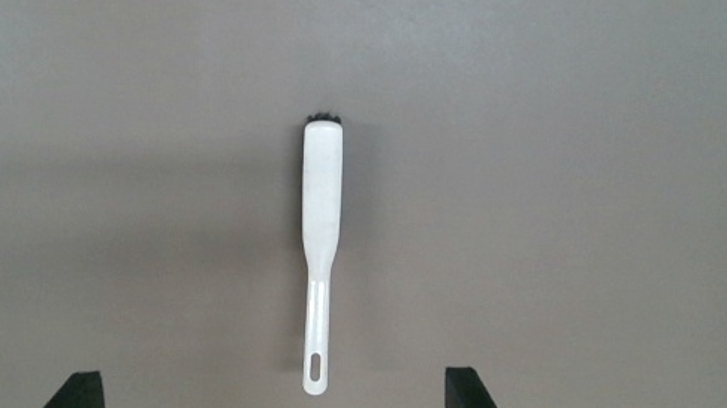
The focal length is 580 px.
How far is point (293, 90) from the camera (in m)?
0.616
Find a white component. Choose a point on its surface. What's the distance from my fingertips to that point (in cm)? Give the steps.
Where the fingertips would meet: at (275, 378), depth ~ 16.4 cm
White component: at (320, 135), depth ~ 58.0 cm
Ahead = object depth - fingertip depth = 58.0 - 16.4 = 41.6 cm
Right of the fingertips ~ 1.8 cm
Down from the fingertips ~ -9.3 cm
Distance = sqrt(ahead**2 + right**2 + down**2) = sqrt(41.6**2 + 1.8**2 + (-9.3)**2) = 42.7 cm
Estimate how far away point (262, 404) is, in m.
0.682
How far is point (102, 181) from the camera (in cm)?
63.8
